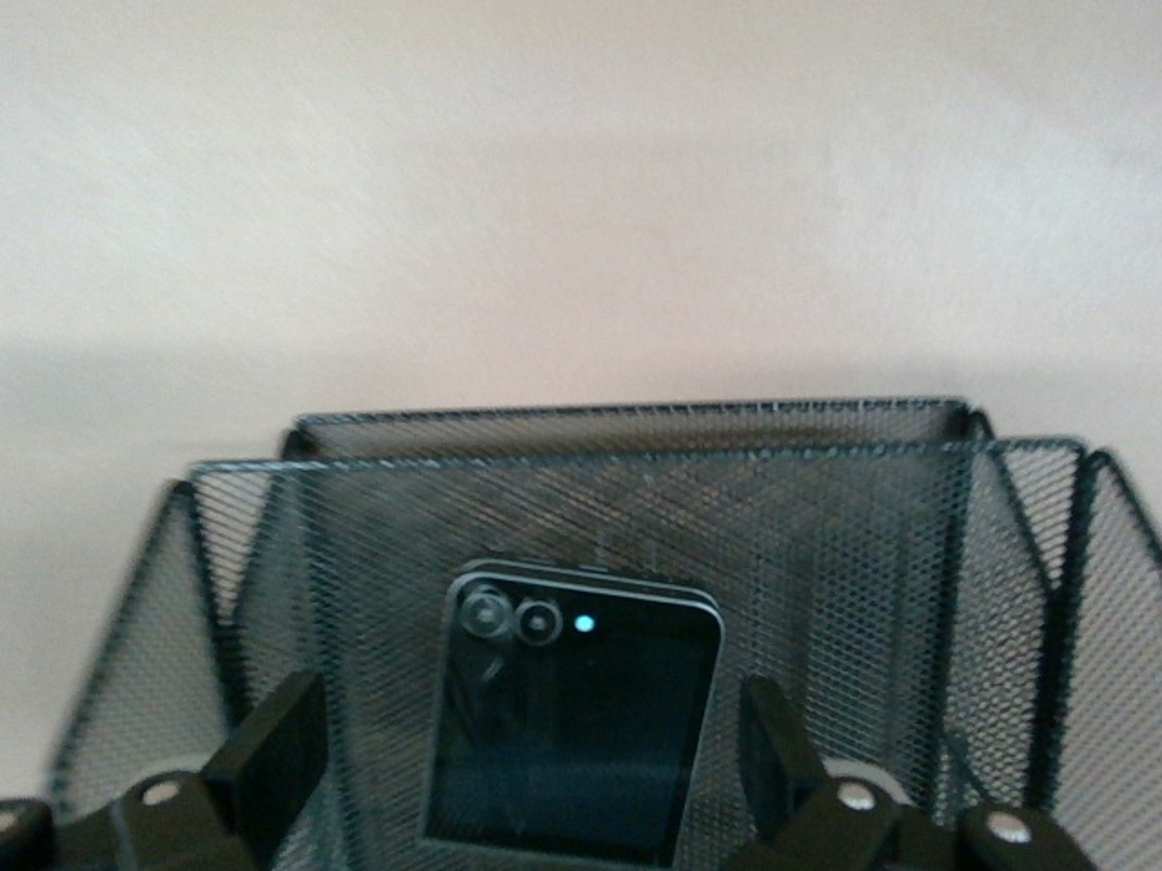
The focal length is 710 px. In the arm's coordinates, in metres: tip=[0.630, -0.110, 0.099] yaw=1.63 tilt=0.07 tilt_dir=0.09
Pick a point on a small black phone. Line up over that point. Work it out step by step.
Small black phone: at (578, 666)
Where the gripper would land: (542, 659)
Error right in the image: about 0.010 m
Error up in the image: about -0.003 m
Image right, in the arm's axes = (cos(yaw), sin(yaw)) = (cos(1.63), sin(1.63)) = (-0.059, 0.998)
Image up, in the arm's axes = (-sin(yaw), cos(yaw)) = (-0.998, -0.059)
Move = error right * image right + error up * image up = 0.010 * (-0.059, 0.998) + (-0.003) * (-0.998, -0.059) = (0.002, 0.010) m
Goal = tip + move = (0.630, -0.110) + (0.002, 0.010) = (0.632, -0.100) m
Length of the move = sqrt(0.002^2 + 0.010^2) = 0.010 m
Lined up before the move (within 0.02 m)? 0.010 < 0.02, so yes
